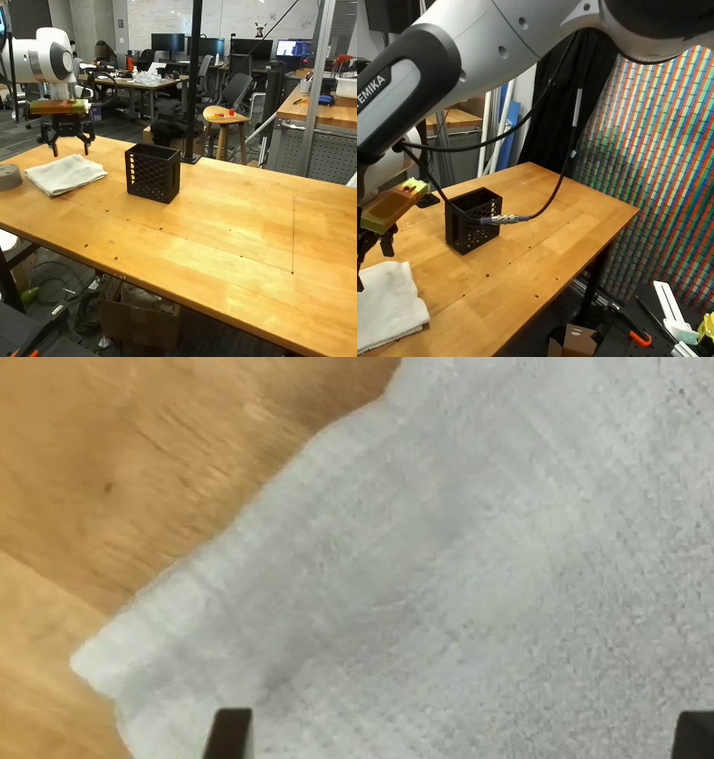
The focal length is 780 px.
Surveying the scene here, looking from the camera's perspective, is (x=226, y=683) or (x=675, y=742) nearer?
(x=675, y=742)

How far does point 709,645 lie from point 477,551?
0.07 meters

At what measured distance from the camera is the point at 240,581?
0.725 feet

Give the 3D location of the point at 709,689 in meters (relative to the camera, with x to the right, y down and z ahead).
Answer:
(0.102, 0.039, 0.229)

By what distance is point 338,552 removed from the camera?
8.66 inches

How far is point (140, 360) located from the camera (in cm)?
22.4

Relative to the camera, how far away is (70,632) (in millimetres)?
233

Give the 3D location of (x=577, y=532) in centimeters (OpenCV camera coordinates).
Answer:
(6.1, -0.7, 22.1)

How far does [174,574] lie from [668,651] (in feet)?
0.47

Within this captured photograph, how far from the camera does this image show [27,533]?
229mm

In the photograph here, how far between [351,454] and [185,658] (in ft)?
0.25

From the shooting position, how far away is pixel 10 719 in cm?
23.5

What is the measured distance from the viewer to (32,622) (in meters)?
0.23

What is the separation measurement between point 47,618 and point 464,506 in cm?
12.8

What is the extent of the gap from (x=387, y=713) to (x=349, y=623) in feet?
0.10

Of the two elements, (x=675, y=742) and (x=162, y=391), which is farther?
(x=162, y=391)

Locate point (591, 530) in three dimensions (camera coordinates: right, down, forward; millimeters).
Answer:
(65, -7, 222)

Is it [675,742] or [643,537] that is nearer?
[675,742]

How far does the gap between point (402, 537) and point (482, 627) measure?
3.5 cm

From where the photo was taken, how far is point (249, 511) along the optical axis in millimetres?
222

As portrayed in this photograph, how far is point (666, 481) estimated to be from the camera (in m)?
0.22
